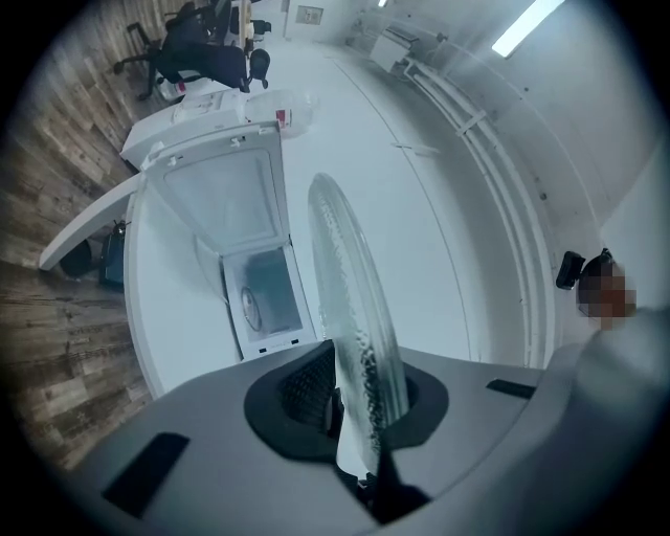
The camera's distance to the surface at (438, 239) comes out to 1106 millimeters.
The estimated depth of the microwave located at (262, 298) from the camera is 473 millimeters.
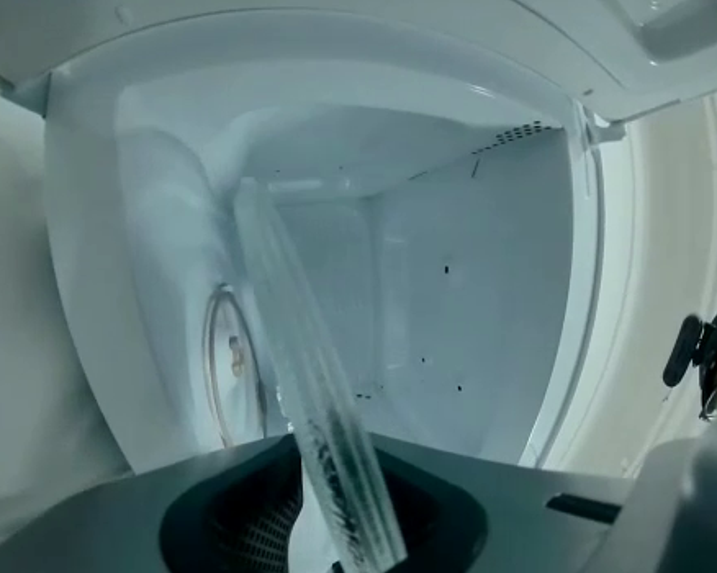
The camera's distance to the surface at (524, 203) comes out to 129 millimeters.
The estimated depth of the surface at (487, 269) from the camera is 163 millimeters.
